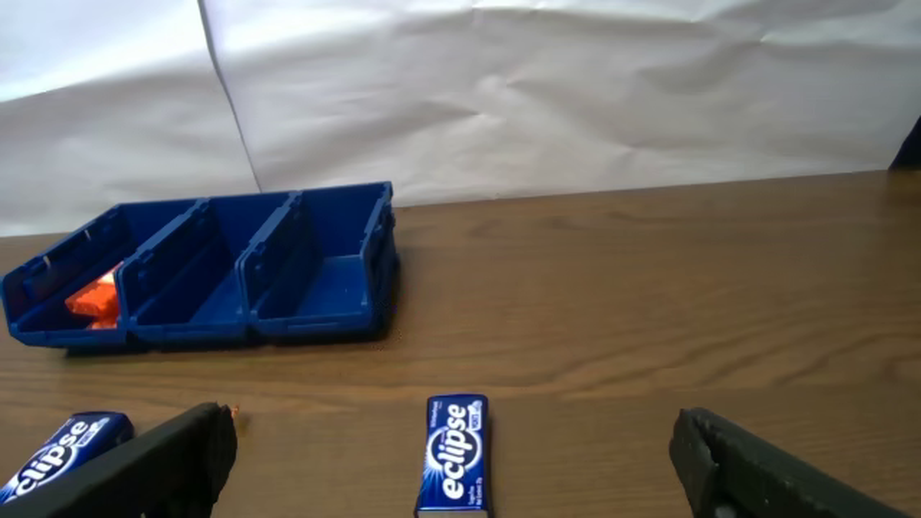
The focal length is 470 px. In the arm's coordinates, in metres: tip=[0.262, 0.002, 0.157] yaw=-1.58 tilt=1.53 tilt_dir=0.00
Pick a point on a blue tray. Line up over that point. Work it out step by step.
Blue tray: at (253, 266)
Going straight down, the gripper lands: below the image
Error right in the image ≈ -0.180 m
Error up in the image ≈ 0.250 m
Image right, in the arm's axes = (cos(yaw), sin(yaw)) = (cos(-1.58), sin(-1.58)) = (-0.009, -1.000)
Image up, in the arm's axes = (-sin(yaw), cos(yaw)) = (1.000, -0.009)
Move = error right * image right + error up * image up = -0.180 * (-0.009, -1.000) + 0.250 * (1.000, -0.009) = (0.252, 0.178) m
Goal = tip + move = (0.262, 0.002) + (0.252, 0.178) = (0.514, 0.180) m
Length of the move = sqrt(0.252^2 + 0.178^2) = 0.309 m
Already lined up (within 0.02 m)? 0.309 >= 0.02, so no
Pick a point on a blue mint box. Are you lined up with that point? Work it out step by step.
Blue mint box: at (455, 474)
Going straight down, the gripper lands: below the image
Error right in the image ≈ -0.018 m
Error up in the image ≈ 0.090 m
Image right, in the arm's axes = (cos(yaw), sin(yaw)) = (cos(-1.58), sin(-1.58)) = (-0.009, -1.000)
Image up, in the arm's axes = (-sin(yaw), cos(yaw)) = (1.000, -0.009)
Move = error right * image right + error up * image up = -0.018 * (-0.009, -1.000) + 0.090 * (1.000, -0.009) = (0.090, 0.017) m
Goal = tip + move = (0.262, 0.002) + (0.090, 0.017) = (0.352, 0.019) m
Length of the move = sqrt(0.090^2 + 0.017^2) = 0.092 m
Lined up (within 0.02 m)? 0.092 >= 0.02, so no
